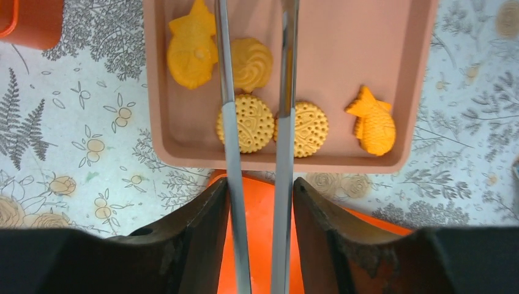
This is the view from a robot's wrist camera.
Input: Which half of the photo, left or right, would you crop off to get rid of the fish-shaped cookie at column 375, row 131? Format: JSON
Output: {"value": "right"}
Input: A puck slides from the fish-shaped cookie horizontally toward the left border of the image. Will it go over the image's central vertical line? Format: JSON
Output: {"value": "yes"}
